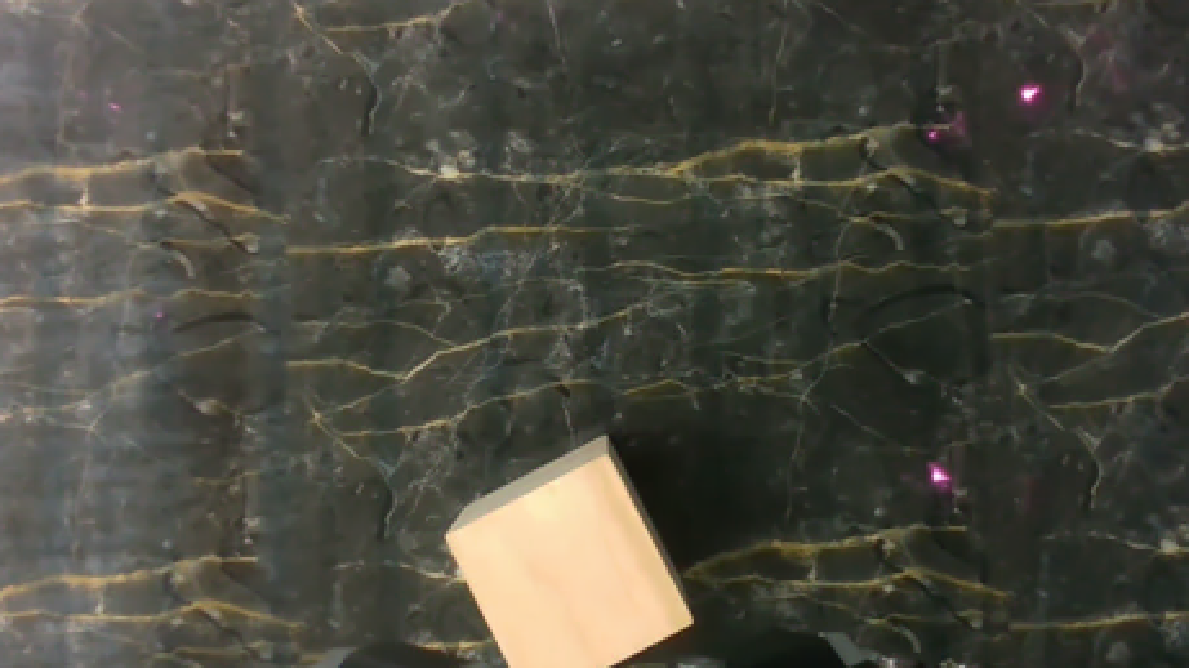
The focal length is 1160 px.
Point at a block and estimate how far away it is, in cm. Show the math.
Location: (558, 550)
Edge pixels: (484, 612), (652, 528)
Span in pixels = √((652 − 484)² + (612 − 528)²) = 188 px
Actual span ≈ 6.0 cm
Distance = focal length × actual span / span in pixels = 1160 × 6.0 / 188 = 37.0 cm
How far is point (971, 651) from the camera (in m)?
0.433
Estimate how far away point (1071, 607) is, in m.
0.434
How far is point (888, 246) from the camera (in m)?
0.433
